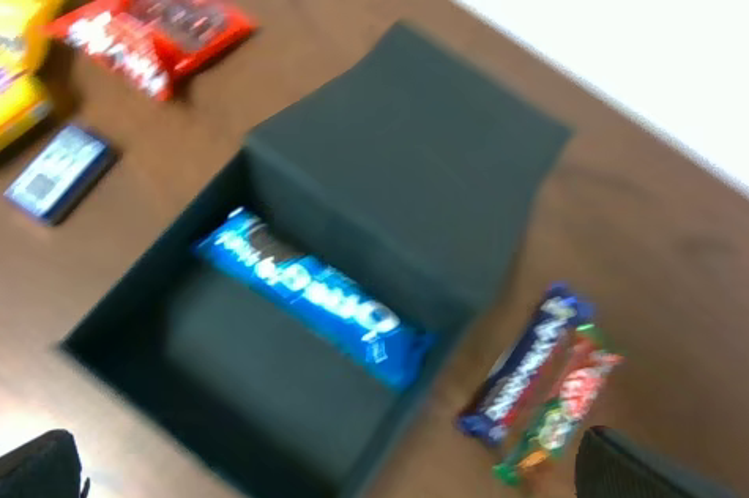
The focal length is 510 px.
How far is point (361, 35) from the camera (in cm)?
48.9
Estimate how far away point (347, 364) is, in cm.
39.1
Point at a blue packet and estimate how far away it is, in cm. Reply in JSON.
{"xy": [281, 273], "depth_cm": 36.5}
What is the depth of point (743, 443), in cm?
40.5
